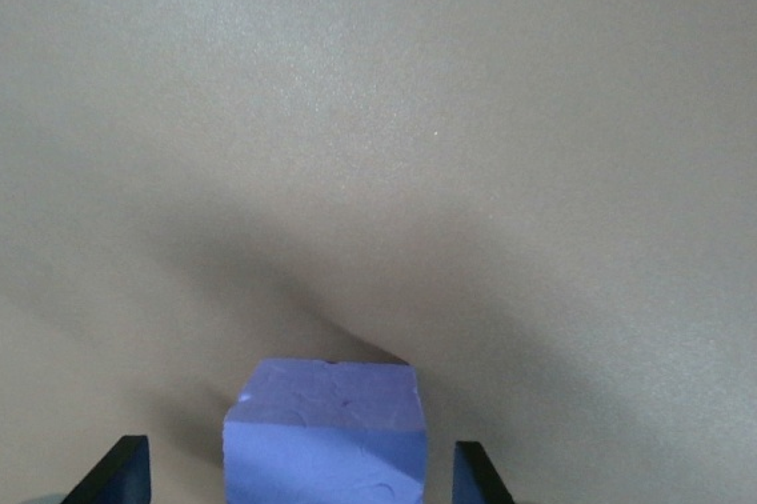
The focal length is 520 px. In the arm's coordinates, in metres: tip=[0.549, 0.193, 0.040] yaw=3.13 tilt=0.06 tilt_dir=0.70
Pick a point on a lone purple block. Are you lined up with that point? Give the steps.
Lone purple block: pixel (327, 480)
Spot straight below the gripper: (302, 466)
Gap right in the image ≈ 0.009 m
Gap up in the image ≈ 0.001 m
Image right, in the arm's axes = (cos(yaw), sin(yaw)) = (cos(3.13), sin(3.13)) = (-1.000, 0.012)
Image up, in the arm's axes = (-sin(yaw), cos(yaw)) = (-0.012, -1.000)
Move = gap right * image right + gap up * image up = 0.009 * (-1.000, 0.012) + 0.001 * (-0.012, -1.000) = (-0.009, -0.001) m
New position = tip + move = (0.549, 0.193) + (-0.009, -0.001) = (0.540, 0.192) m
Distance to move = sqrt((-0.009)^2 + (-0.001)^2) = 0.009 m
Lined up (within 0.02 m)? 0.009 < 0.02, so yes
